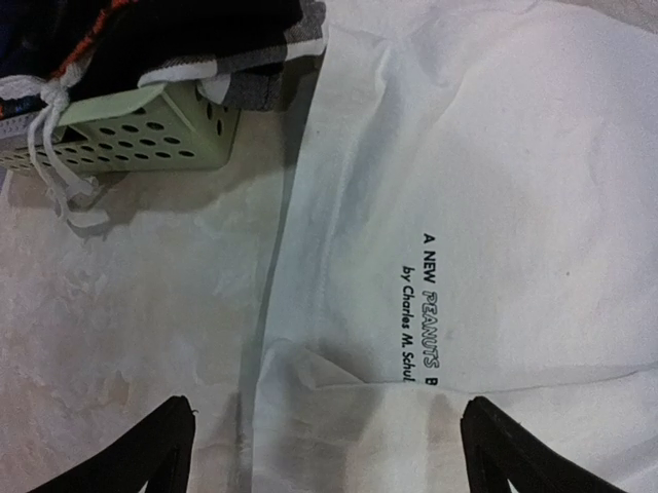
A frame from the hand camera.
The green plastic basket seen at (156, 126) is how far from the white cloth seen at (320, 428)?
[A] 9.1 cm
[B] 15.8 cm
[B] 15.8 cm
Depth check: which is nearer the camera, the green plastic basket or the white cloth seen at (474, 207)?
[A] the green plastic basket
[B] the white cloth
[A] the green plastic basket
